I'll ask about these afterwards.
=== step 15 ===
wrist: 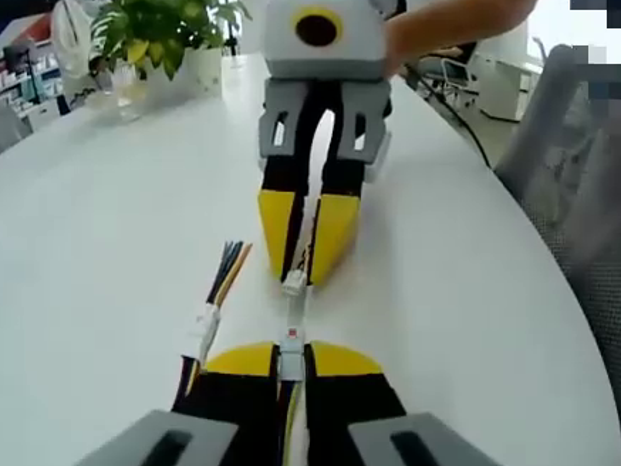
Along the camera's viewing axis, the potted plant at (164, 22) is forty-six centimetres out.
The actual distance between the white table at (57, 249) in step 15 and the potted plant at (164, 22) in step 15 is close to fifty-four centimetres.
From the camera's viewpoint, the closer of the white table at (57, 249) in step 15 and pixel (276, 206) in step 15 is pixel (276, 206) in step 15.
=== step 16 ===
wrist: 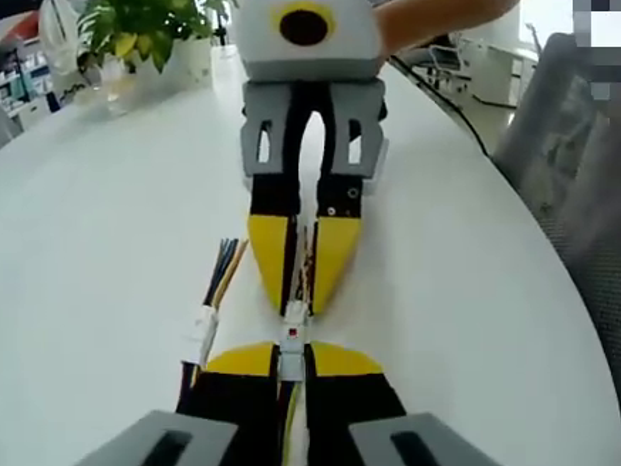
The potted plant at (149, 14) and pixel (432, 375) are seventy-two centimetres apart.
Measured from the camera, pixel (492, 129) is two hundred twenty-three centimetres away.
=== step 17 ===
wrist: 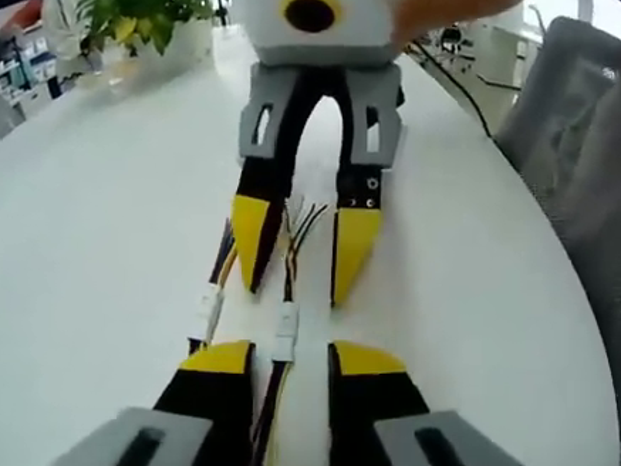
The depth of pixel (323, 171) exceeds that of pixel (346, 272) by ten centimetres.
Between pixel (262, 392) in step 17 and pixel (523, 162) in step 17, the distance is thirty-one centimetres.
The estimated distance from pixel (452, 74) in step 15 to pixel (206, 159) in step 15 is three hundred centimetres.
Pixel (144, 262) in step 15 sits twenty centimetres from the camera.
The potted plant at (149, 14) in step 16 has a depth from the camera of forty-three centimetres.
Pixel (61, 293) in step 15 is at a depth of sixteen centimetres.
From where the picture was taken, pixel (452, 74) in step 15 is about two hundred forty-three centimetres away.
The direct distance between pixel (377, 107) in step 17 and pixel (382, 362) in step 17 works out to twelve centimetres.
